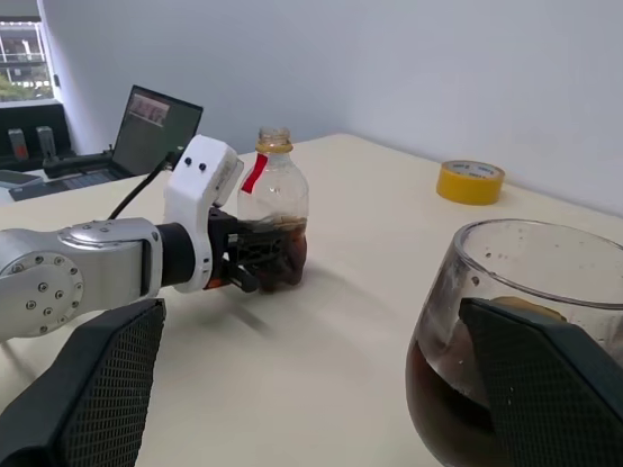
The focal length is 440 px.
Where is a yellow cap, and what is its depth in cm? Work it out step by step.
Location: (469, 182)
Edges: (439, 177), (500, 187)
Size in the image = sqrt((500 - 439)^2 + (187 - 177)^2) = 62 px
Physical size ≈ 8.4 cm
Distance = focal length * physical size / size in the image = 440 * 8.4 / 62 = 59.6 cm
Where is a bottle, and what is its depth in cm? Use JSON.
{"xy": [274, 190], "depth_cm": 38.7}
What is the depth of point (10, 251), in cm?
25.0
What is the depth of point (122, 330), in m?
0.078
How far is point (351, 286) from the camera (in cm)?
43.9
